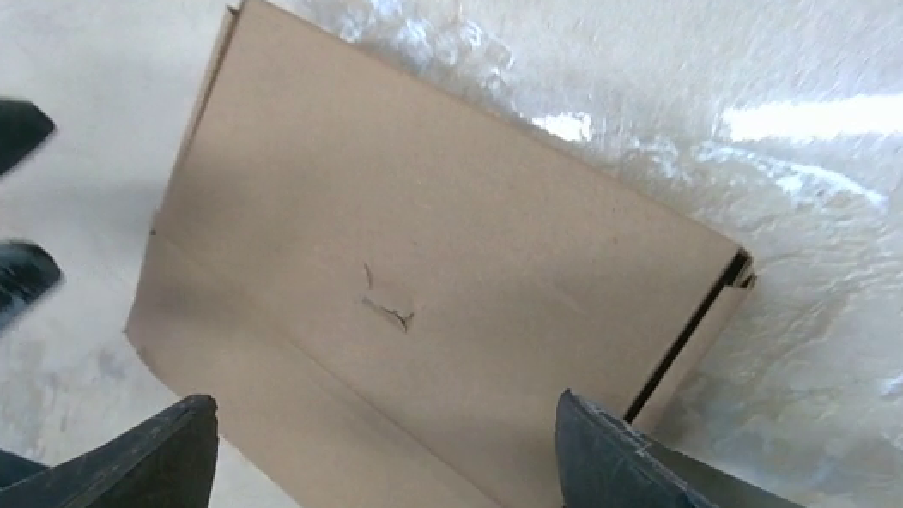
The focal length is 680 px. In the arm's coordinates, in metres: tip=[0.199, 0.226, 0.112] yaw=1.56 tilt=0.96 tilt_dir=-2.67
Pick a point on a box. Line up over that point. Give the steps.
Box: pixel (385, 273)
Where the gripper would land: (475, 384)
Gap right in the picture ≈ -0.029 m
Gap up in the picture ≈ 0.031 m
Picture right, in the arm's axes = (cos(yaw), sin(yaw)) = (cos(1.56), sin(1.56)) = (0.011, 1.000)
Picture up, in the arm's axes = (-sin(yaw), cos(yaw)) = (-1.000, 0.011)
Move = gap right × picture right + gap up × picture up = -0.029 × (0.011, 1.000) + 0.031 × (-1.000, 0.011) = (-0.031, -0.029) m
Target = tip + move = (0.199, 0.226) + (-0.031, -0.029) = (0.168, 0.197) m
Distance to move = √((-0.031)² + (-0.029)²) = 0.042 m
Lined up already (within 0.02 m)? 0.042 ≥ 0.02, so no
